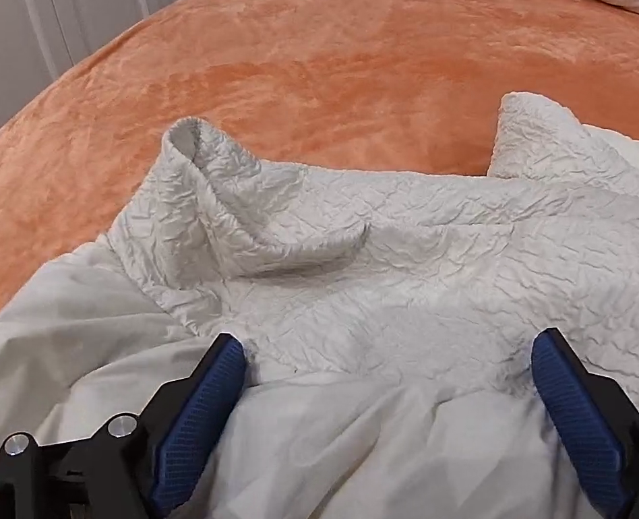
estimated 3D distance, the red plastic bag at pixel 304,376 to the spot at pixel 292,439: red plastic bag not found
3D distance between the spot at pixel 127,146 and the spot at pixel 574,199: 28.2 cm
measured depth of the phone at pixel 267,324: phone not found
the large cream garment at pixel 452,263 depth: 12.9 cm
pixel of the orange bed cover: 352,46
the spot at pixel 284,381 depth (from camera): 10.9 cm
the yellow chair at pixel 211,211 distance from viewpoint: no yellow chair in view
